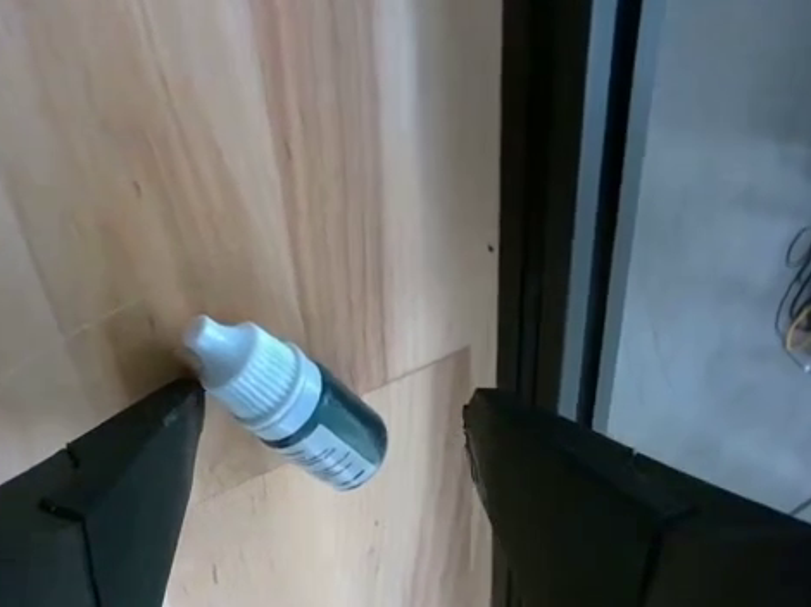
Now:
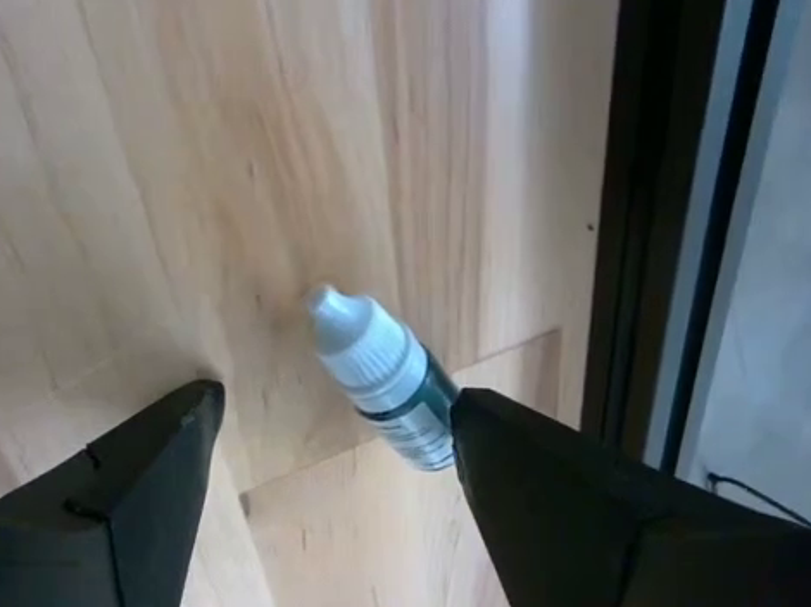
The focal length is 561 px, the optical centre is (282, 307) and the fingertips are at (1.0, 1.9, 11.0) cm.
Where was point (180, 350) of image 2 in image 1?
[67, 378]
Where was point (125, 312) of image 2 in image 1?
[1, 336]
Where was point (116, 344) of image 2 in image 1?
out of view
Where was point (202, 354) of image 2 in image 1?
[92, 383]
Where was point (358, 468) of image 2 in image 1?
[268, 494]
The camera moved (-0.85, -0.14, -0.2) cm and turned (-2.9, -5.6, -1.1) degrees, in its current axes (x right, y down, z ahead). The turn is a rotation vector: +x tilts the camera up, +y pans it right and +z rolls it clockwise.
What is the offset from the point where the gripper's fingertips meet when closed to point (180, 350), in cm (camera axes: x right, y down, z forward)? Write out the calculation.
Same point in image 1: (67, 378)
Lens distortion: small
Without the rotation = (67, 378) rotated by (2.9, 5.6, 1.1) degrees = (128, 344)
Parallax in x = 128 - 180 = -52 px
Pixels from centre = 128 - 282 = -154 px
Depth = (focal length * move right - pixels from centre * move ahead) / parallax = (561 * (-0.85) - (-154) * (-0.2)) / (-52) = (-476.85 - 30.8) / (-52) = -507.65 / (-52) = 9.8 cm
Right of the camera = (x - centre x) * depth / focal length = (180 - 282) * 9.8 / 561 = -1.8 cm
Down from the camera = (y - centre y) * depth / focal length = (350 - 307) * 9.8 / 561 = 0.8 cm
From the fingertips = (right, down, depth) - fingertips = (-1.8, 0.8, 9.8) - (1.0, 1.9, 11.0) = (-2.8, -1.1, -1.2) cm
Would closing now pinch that exact spot? maybe
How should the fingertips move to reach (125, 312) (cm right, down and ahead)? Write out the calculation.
Same point in image 1: (1, 336)
Lens distortion: small
Without the rotation = (1, 336) rotated by (2.9, 5.6, 1.1) degrees = (67, 302)
Parallax in x = 67 - 125 = -58 px
Pixels from centre = 67 - 282 = -215 px
Depth = (focal length * move right - pixels from centre * move ahead) / parallax = (561 * (-0.85) - (-215) * (-0.2)) / (-58) = (-476.85 - 43) / (-58) = -519.85 / (-58) = 9.0 cm
Right of the camera = (x - centre x) * depth / focal length = (125 - 282) * 9.0 / 561 = -2.5 cm
Down from the camera = (y - centre y) * depth / focal length = (312 - 307) * 9.0 / 561 = 0.1 cm
From the fingertips = (right, down, depth) - fingertips = (-2.5, 0.1, 9.0) - (1.0, 1.9, 11.0) = (-3.5, -1.8, -2.0) cm
Would closing now pinch that exact spot? no
